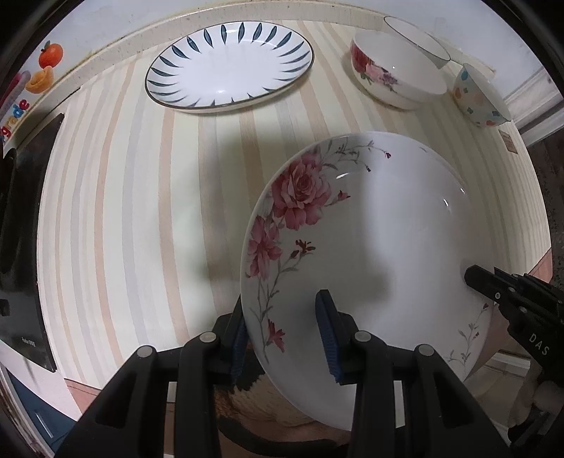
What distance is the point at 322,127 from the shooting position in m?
0.205

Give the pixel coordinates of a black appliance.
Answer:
(21, 247)

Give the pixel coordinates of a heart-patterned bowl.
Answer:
[479, 95]

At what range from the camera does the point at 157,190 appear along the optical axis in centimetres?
18.4

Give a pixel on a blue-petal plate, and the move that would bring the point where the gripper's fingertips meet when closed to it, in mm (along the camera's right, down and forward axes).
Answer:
(229,67), offset (-66, -247, 72)

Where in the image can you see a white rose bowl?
(395, 78)

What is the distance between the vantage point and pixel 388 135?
12.0cm

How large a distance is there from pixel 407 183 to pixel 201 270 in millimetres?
184

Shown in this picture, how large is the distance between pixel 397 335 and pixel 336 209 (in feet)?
0.376

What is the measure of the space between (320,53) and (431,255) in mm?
301

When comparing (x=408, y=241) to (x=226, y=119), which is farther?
(x=226, y=119)

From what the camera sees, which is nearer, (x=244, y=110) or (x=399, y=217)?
(x=399, y=217)

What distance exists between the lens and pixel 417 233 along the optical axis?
160mm

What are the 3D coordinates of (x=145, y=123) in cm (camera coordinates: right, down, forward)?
(-16.3, -13.5, 19.4)

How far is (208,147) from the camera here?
0.636ft

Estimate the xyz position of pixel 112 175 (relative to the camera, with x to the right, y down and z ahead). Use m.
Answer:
(-0.194, -0.070, 0.183)

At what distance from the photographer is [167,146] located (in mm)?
192

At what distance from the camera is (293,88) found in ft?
0.692

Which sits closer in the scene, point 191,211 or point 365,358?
point 365,358

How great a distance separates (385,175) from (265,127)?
0.128 meters

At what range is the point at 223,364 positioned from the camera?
0.066 metres
